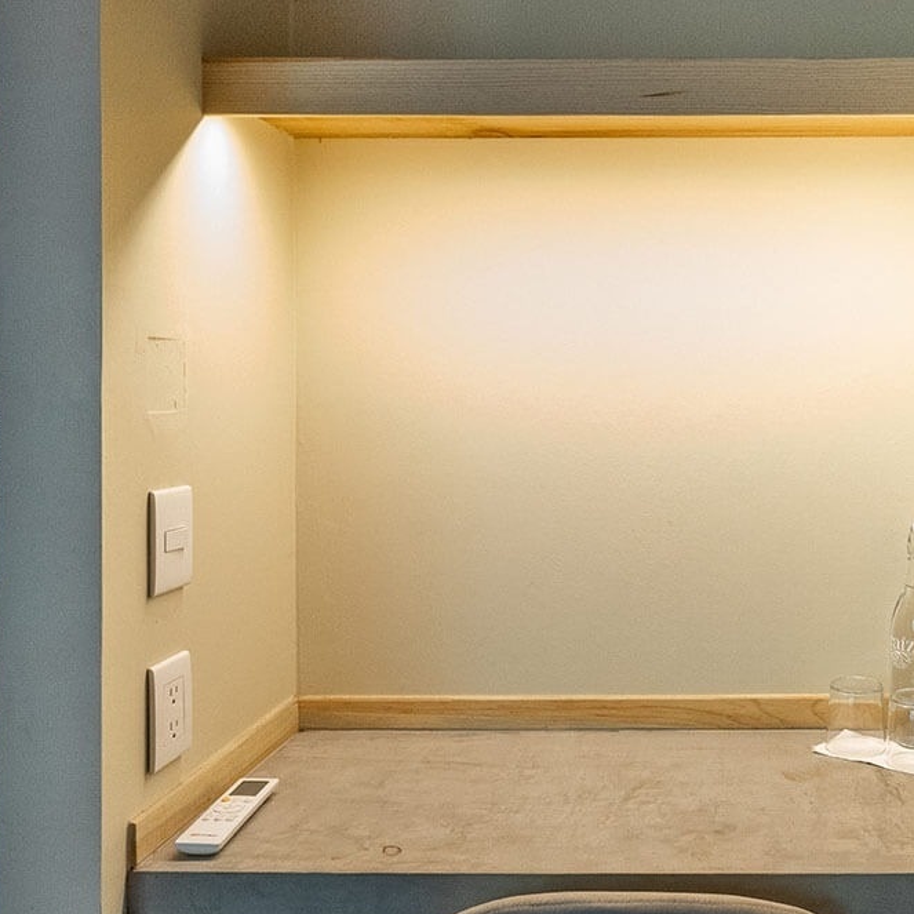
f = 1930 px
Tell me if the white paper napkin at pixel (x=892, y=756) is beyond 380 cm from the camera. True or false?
false
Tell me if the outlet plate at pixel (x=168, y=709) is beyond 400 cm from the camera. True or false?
false
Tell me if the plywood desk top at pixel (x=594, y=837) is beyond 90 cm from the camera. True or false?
true
